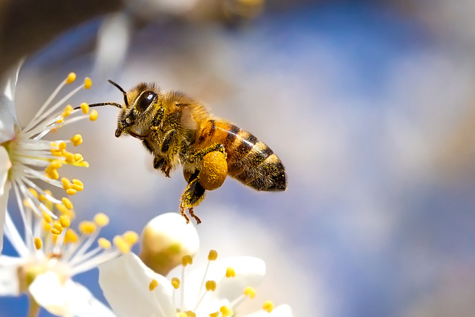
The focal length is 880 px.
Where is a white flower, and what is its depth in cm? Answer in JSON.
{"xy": [16, 161], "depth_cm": 6.1}
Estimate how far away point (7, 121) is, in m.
0.059
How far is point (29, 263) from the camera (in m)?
0.068
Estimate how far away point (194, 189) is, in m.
0.064
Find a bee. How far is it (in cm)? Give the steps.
Pixel: (196, 144)
Endpoints: (89, 105), (284, 189)
Apparent size = √((284 - 89)² + (189 - 105)²) = 212 px
True size ≈ 1.6 cm
Distance = focal length · true size / apparent size = 880 · 1.6 / 212 = 6.6 cm
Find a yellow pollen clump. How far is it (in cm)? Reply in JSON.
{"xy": [213, 170], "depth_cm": 6.3}
